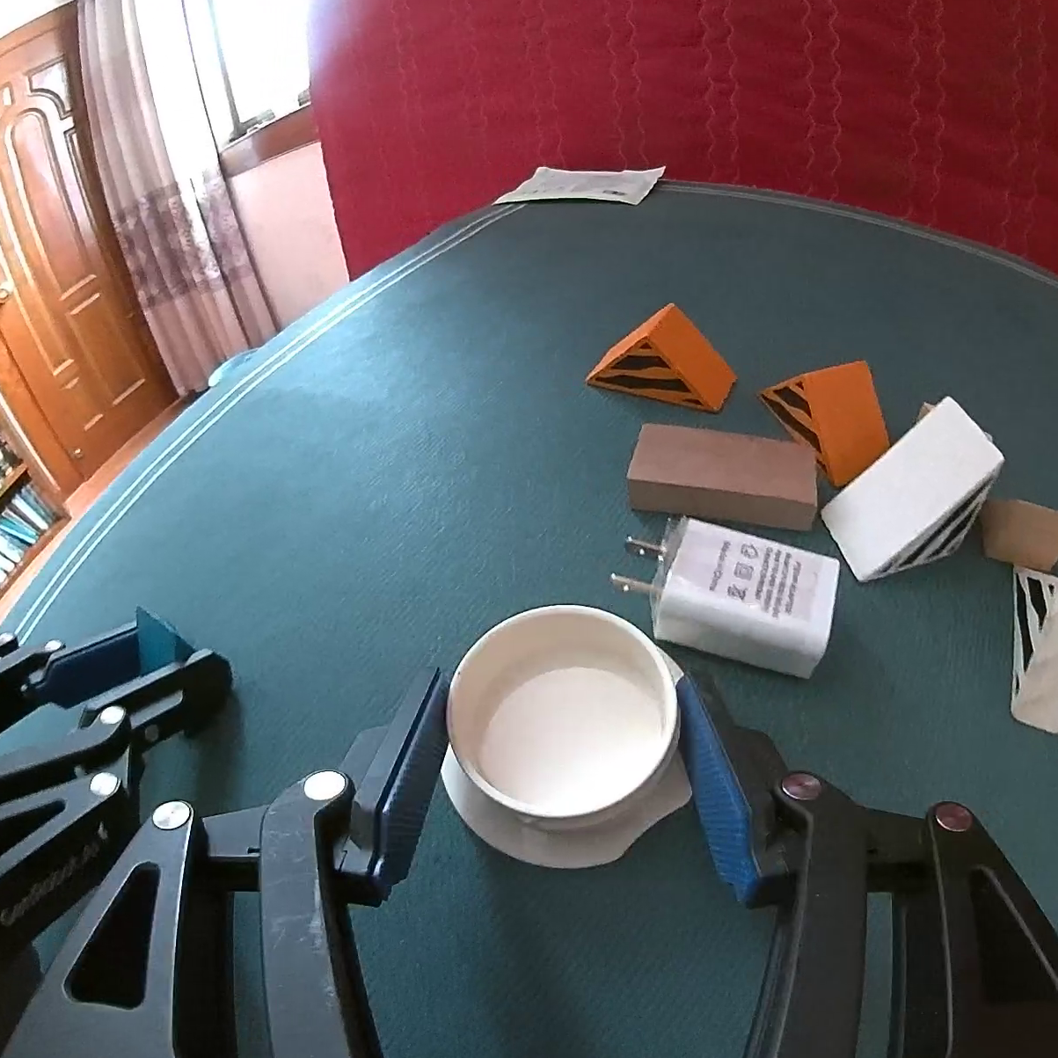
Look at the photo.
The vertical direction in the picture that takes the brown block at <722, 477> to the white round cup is down.
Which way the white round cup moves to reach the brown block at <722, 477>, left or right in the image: right.
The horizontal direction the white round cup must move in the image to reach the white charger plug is right.
